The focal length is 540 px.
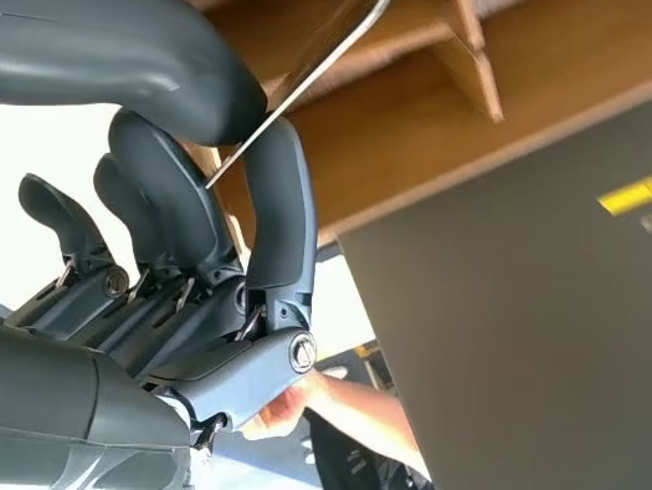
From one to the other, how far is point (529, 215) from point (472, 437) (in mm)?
141

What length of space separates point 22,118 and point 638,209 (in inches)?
13.10

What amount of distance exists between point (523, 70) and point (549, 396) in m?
0.138

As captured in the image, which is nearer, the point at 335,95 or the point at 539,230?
the point at 335,95

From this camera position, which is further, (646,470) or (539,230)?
(539,230)

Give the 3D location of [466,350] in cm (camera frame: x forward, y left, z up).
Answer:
(27.4, -6.8, -5.2)

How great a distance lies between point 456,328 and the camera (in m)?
0.285

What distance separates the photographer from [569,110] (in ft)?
0.600

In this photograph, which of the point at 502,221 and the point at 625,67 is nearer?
the point at 625,67

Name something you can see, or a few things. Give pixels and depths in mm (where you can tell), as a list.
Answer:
- grey laptop (583, 304): 272 mm
- card (333, 36)

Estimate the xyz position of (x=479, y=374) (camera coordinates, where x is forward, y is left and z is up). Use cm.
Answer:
(26.2, -7.2, -6.2)

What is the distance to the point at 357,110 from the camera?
210 mm

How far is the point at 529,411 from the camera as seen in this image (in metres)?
0.242

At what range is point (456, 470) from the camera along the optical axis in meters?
0.233

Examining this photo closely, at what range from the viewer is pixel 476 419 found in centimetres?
24.7

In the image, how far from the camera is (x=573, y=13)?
0.668 feet

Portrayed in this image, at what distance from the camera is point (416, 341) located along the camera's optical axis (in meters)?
0.287

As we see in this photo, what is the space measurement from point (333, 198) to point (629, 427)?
0.150 meters
